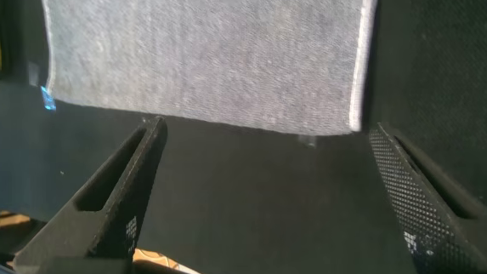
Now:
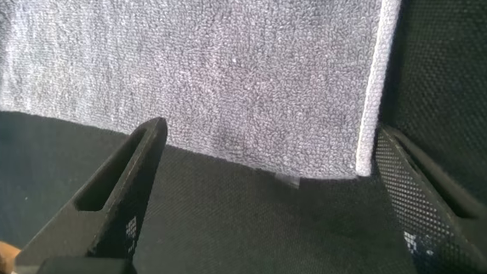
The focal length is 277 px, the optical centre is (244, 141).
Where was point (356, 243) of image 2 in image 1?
[353, 179]
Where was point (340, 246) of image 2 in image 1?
[342, 183]
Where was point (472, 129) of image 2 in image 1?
[417, 96]
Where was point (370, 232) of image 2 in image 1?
[362, 170]
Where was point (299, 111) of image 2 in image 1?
[313, 92]
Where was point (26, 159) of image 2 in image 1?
[93, 146]
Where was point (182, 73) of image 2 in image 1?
[232, 72]
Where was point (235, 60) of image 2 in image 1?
[269, 61]
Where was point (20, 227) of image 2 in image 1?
hidden
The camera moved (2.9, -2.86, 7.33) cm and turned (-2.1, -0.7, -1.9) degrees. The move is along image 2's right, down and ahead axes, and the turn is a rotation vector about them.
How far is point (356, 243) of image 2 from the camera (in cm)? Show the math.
In image 1: (353, 179)
Lens distortion: small
Without the rotation = (353, 179) rotated by (2.1, 0.7, 1.9) degrees = (355, 173)
Parallax in y = 173 - 243 = -70 px
Pixels from centre = 173 - 141 = 32 px
Depth = (focal length * move down - pixels from centre * move ahead) / parallax = (277 * (-2.86) - 32 * 7.33) / (-70) = (-792.22 - 234.56) / (-70) = -1026.78 / (-70) = 14.7 cm
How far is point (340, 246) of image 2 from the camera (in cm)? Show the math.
In image 1: (342, 183)
Lens distortion: small
Without the rotation = (342, 183) rotated by (2.1, 0.7, 1.9) degrees = (344, 176)
Parallax in y = 176 - 246 = -70 px
Pixels from centre = 176 - 141 = 35 px
Depth = (focal length * move down - pixels from centre * move ahead) / parallax = (277 * (-2.86) - 35 * 7.33) / (-70) = (-792.22 - 256.55) / (-70) = -1048.77 / (-70) = 15.0 cm
